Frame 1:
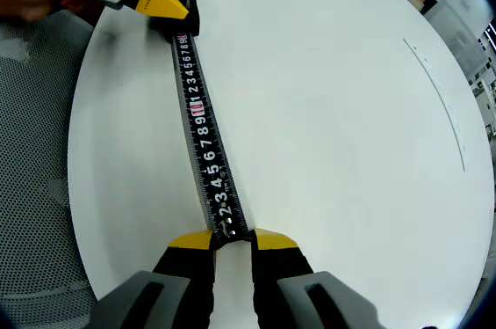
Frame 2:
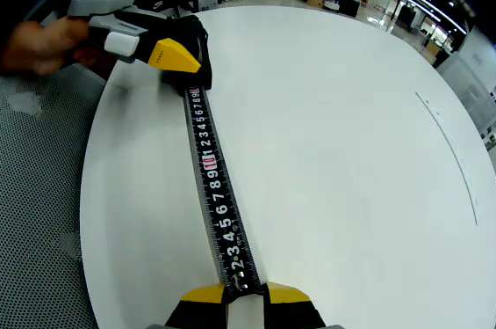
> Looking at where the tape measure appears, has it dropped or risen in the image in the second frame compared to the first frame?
dropped
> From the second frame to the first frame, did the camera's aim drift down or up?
down
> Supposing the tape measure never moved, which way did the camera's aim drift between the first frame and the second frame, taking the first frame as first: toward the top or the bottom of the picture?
the top
